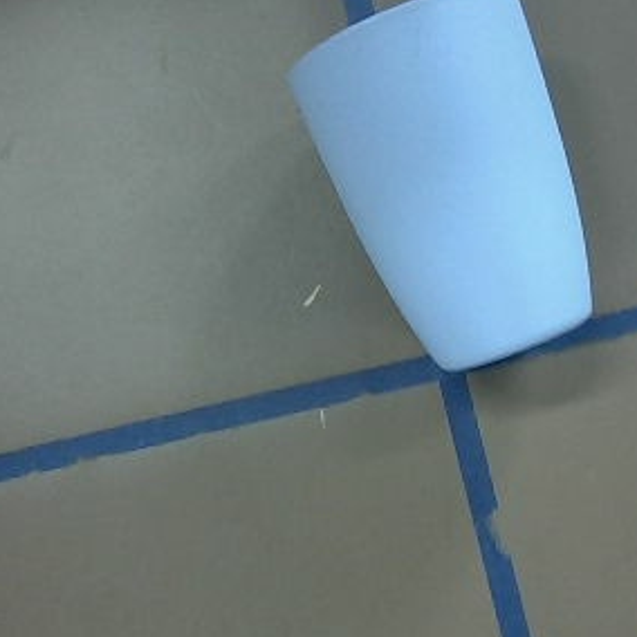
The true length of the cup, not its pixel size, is 105 millimeters.
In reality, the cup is 70 millimeters wide.
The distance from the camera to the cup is 301 millimeters.
